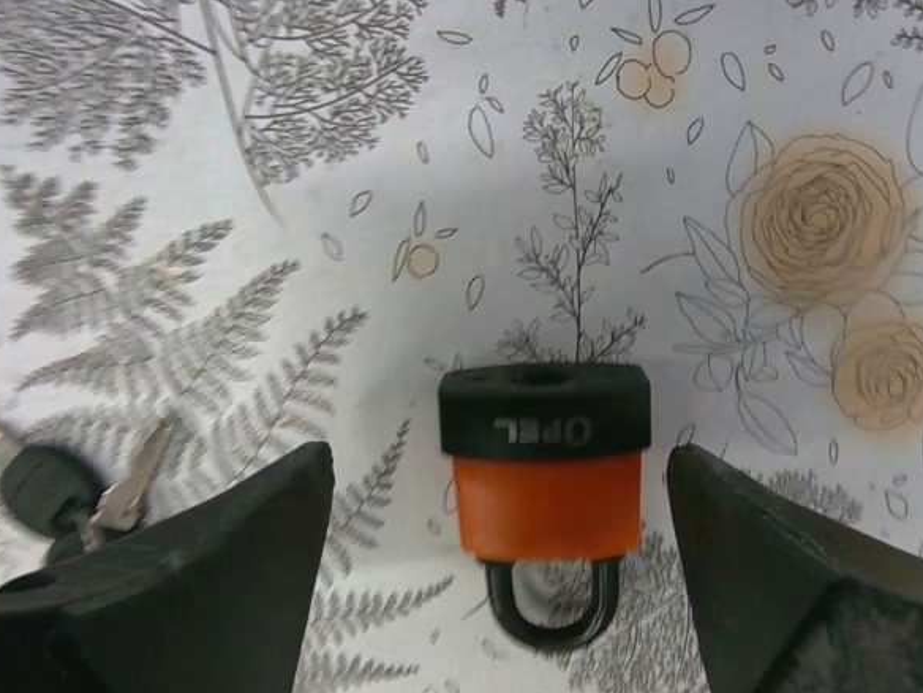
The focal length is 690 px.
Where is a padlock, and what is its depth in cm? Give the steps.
Position in the image: (546, 423)
Opposite edges: (457, 507), (639, 507)
Size in pixels = 639 - 457 = 182 px
Real size ≈ 4.1 cm
Depth = focal length × real size / size in pixels = 690 × 4.1 / 182 = 15.5 cm
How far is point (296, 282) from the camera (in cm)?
16.2
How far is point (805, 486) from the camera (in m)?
0.170
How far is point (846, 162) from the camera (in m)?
0.154
